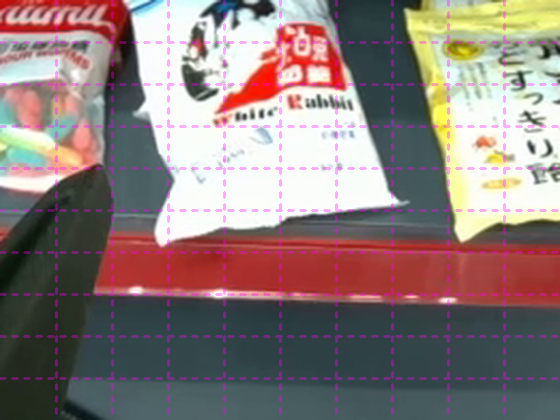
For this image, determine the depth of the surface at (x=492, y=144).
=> Roughly 34.7cm.
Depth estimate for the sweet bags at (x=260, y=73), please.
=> Roughly 34.8cm.
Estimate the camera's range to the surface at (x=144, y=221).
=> Roughly 34.4cm.
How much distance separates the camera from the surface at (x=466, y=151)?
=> Roughly 34.4cm.
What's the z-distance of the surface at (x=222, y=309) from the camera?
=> Roughly 66.3cm.
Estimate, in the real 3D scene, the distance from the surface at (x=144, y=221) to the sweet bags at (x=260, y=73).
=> Roughly 9.1cm.
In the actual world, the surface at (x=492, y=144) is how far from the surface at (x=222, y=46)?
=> Roughly 14.2cm.
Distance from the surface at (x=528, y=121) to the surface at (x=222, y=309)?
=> Roughly 38.5cm.
